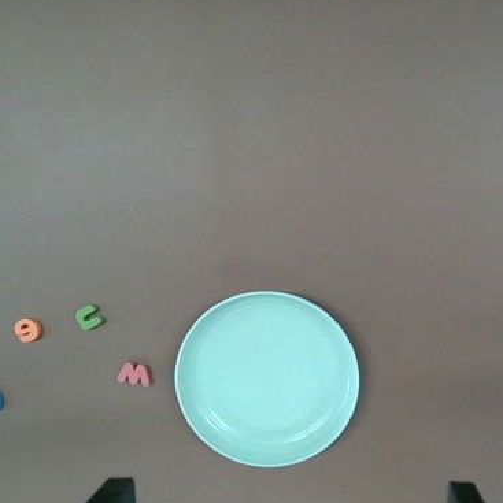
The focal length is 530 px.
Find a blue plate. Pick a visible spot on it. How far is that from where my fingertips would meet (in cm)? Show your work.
Where the fingertips would meet: pixel (296, 494), depth ~ 16.4 cm
Blue plate: pixel (265, 366), depth ~ 58.8 cm
Forward = object depth - fingertip depth = 58.8 - 16.4 = 42.4 cm
Right of the fingertips ~ -6.2 cm
Down from the fingertips ~ 1.3 cm
Straight-line distance = sqrt(forward**2 + right**2 + down**2) = sqrt(42.4**2 + (-6.2)**2 + 1.3**2) = 42.9 cm
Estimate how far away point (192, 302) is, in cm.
58.2
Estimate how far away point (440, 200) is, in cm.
55.9
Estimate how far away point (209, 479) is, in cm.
61.8
